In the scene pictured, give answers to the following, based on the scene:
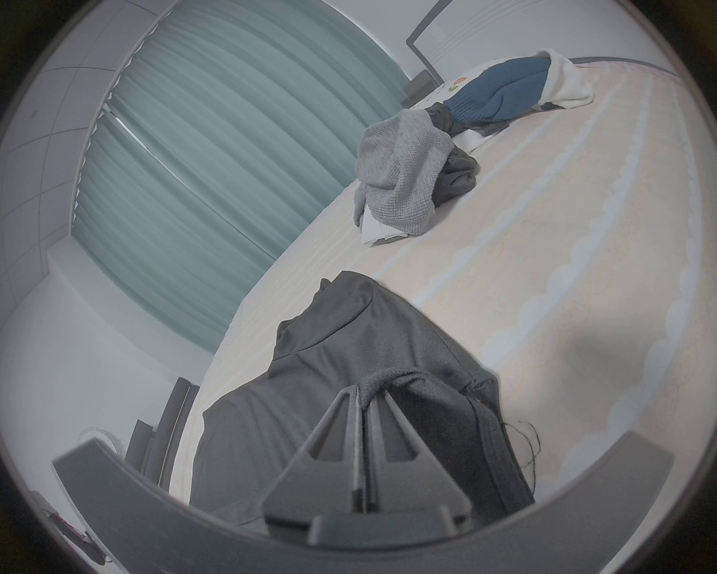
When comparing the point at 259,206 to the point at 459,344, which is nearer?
the point at 459,344

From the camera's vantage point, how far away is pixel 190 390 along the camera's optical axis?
1.544 meters

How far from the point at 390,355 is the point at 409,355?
0.054 feet

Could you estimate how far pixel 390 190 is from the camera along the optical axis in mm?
224

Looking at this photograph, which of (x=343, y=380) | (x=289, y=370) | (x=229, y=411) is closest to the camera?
(x=343, y=380)

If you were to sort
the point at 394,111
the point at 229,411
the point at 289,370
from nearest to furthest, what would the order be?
1. the point at 289,370
2. the point at 229,411
3. the point at 394,111

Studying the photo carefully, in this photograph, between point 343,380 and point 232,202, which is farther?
point 232,202

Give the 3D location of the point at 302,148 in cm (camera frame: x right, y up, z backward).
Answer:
(-37.0, 93.4, -110.1)

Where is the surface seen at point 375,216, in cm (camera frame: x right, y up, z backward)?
(2.2, 9.0, -23.4)

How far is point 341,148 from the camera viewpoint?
1.136 meters

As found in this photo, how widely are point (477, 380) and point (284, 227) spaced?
1512 millimetres

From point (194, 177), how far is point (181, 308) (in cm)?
135.9

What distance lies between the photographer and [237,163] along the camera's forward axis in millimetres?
1067

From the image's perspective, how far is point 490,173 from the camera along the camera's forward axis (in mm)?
191

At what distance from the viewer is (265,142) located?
1.030 m

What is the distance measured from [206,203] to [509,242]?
174.1 centimetres

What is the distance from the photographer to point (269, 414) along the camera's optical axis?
0.650ft

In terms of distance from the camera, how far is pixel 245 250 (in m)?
1.411

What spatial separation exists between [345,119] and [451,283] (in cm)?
143.4

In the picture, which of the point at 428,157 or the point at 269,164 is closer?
the point at 428,157

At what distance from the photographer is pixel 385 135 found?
222 millimetres

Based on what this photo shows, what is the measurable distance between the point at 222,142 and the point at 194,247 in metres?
0.865

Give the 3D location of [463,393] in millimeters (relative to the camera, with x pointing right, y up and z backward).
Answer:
(58, -58, -90)
